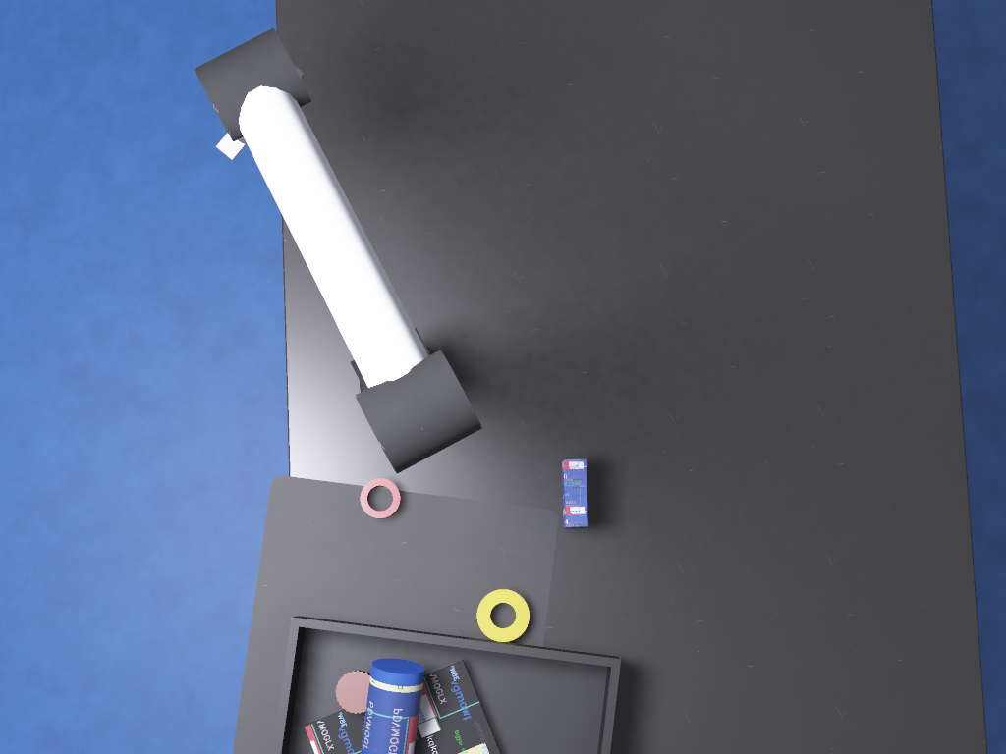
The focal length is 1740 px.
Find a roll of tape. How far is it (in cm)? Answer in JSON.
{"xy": [378, 484], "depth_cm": 217.4}
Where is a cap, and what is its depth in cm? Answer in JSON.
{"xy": [354, 691], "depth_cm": 212.4}
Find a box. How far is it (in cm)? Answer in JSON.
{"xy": [575, 494], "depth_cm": 212.2}
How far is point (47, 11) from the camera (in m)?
3.141
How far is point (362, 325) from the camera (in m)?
1.616
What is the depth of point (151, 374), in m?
3.063
